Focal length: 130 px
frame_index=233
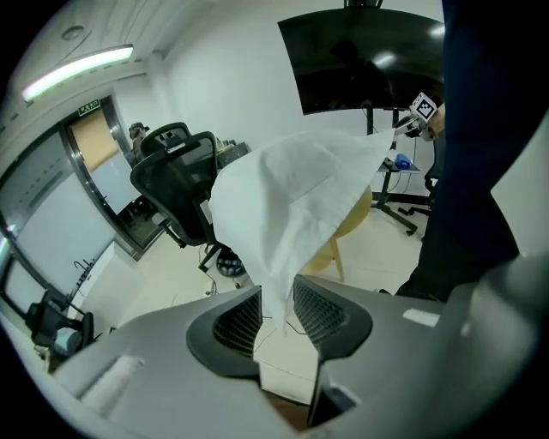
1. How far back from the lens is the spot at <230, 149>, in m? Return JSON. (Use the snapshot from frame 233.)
{"value_m": 1.34}
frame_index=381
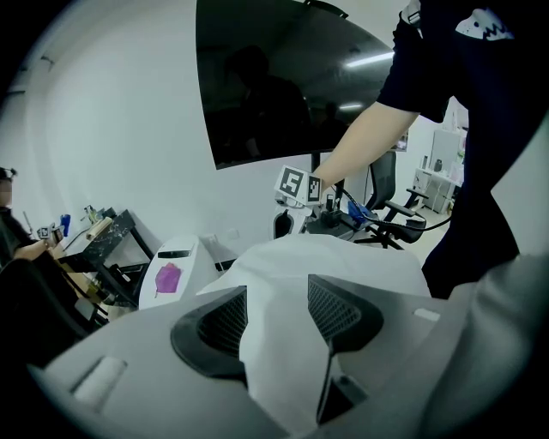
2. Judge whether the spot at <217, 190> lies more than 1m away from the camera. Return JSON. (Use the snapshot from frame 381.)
{"value": false}
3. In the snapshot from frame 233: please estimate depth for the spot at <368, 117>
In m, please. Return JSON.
{"value_m": 0.68}
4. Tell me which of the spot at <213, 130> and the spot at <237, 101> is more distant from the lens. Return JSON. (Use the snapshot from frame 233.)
{"value": "spot at <213, 130>"}
